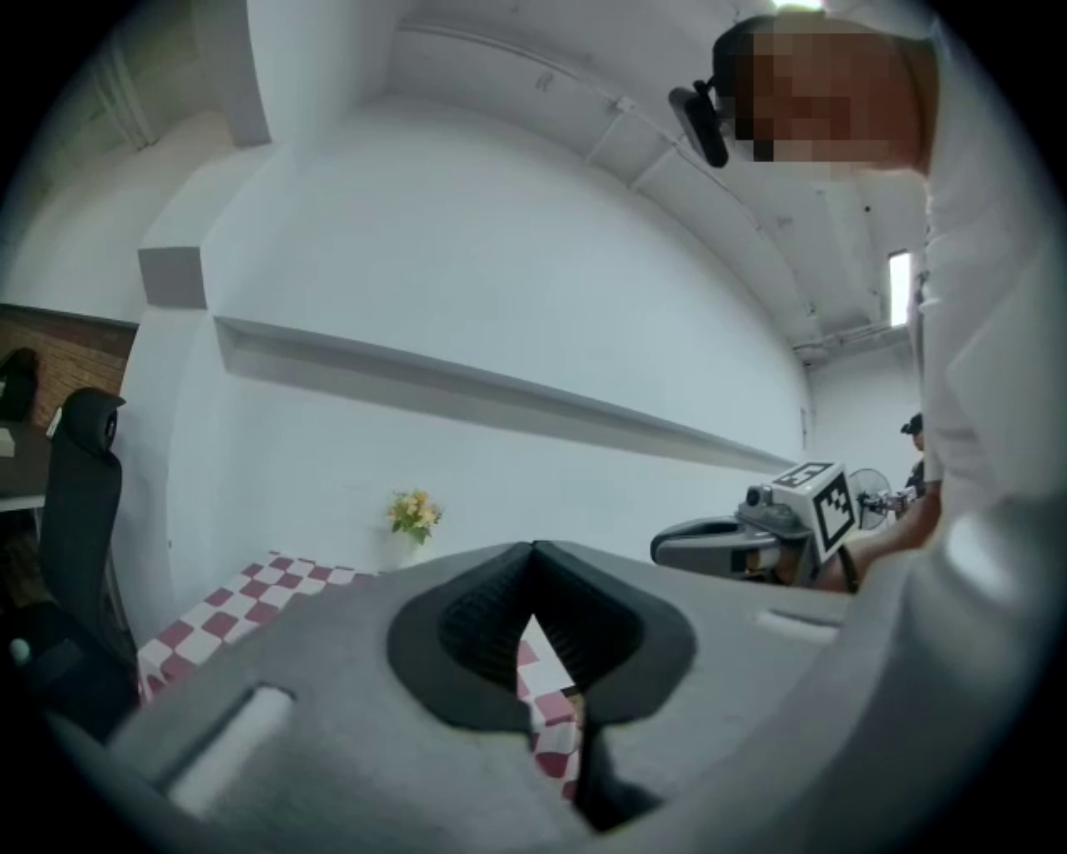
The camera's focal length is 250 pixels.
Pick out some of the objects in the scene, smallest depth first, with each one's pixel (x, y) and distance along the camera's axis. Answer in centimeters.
1. yellow flower bouquet: [412, 514], 66.7 cm
2. white vase: [404, 552], 76.0 cm

